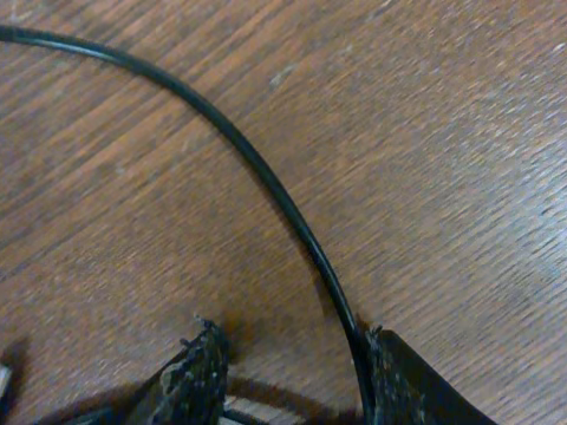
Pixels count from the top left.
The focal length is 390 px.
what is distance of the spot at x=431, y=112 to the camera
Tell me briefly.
Maybe 9.7 centimetres.

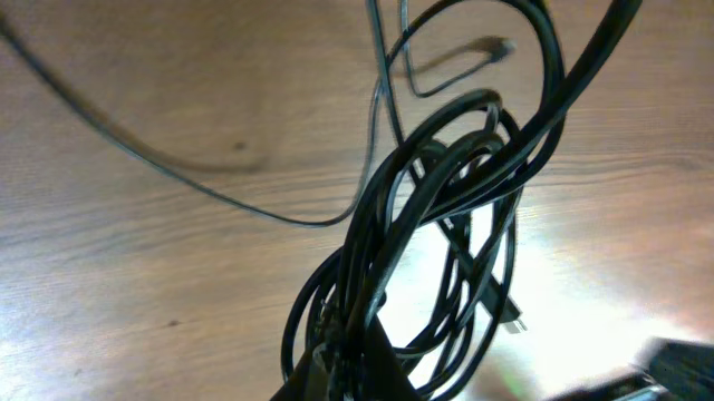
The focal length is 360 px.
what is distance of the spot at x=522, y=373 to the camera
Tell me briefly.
Maybe 41.5 centimetres.

